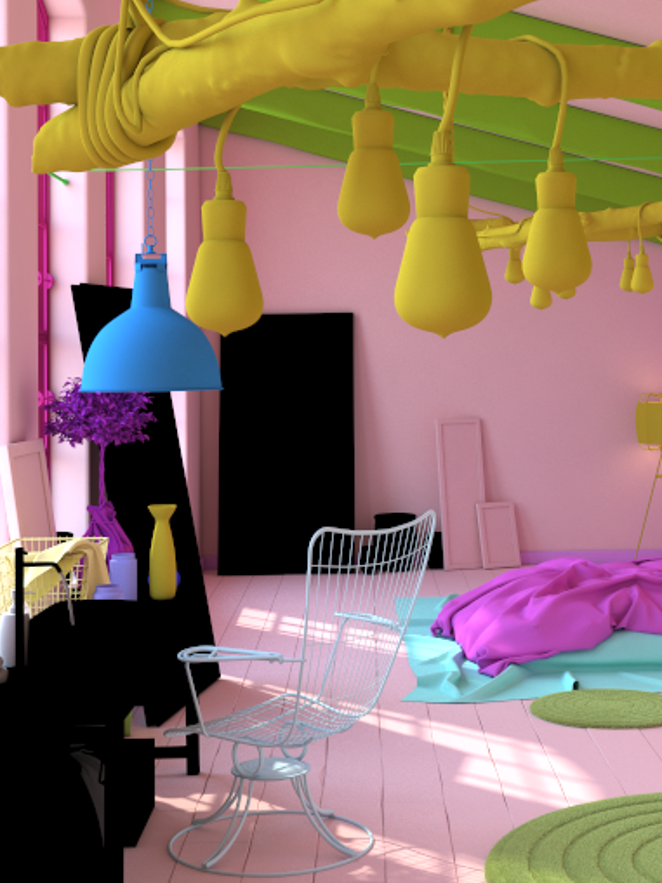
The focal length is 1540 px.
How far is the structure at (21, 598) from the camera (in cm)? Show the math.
Edges: (20, 546), (20, 666)
Real size ≈ 39.0 cm
Size in pixels = 666 - 546 = 120 px
Depth = focal length × real size / size in pixels = 1540 × 39.0 / 120 = 500.5 cm
